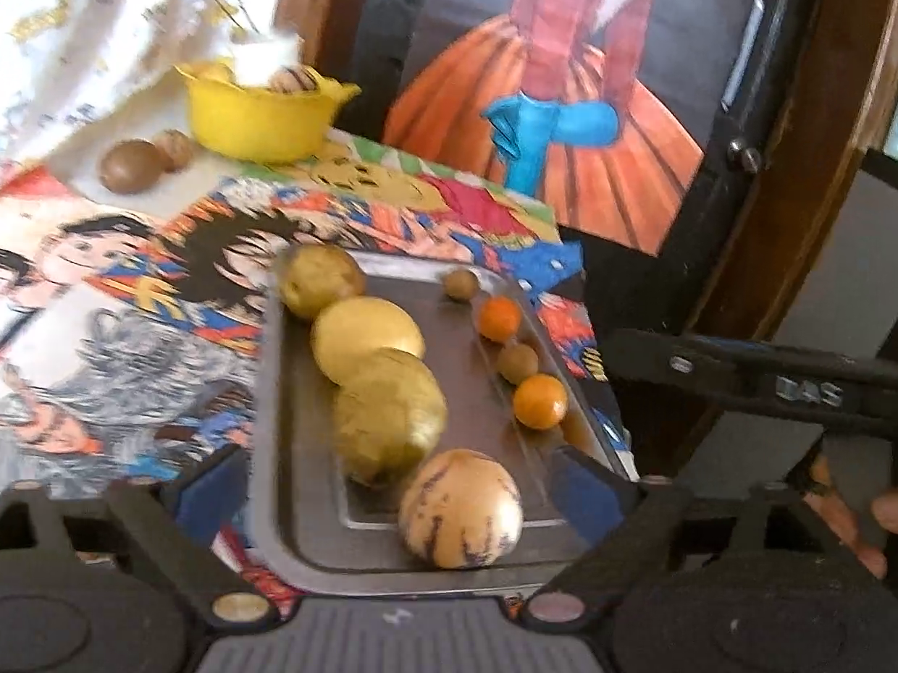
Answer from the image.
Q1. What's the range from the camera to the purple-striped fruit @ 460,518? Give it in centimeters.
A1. 20 cm from the camera.

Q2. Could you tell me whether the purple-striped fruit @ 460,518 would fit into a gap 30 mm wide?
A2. No.

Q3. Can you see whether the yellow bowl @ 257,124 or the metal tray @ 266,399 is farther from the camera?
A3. The yellow bowl, it's more distant.

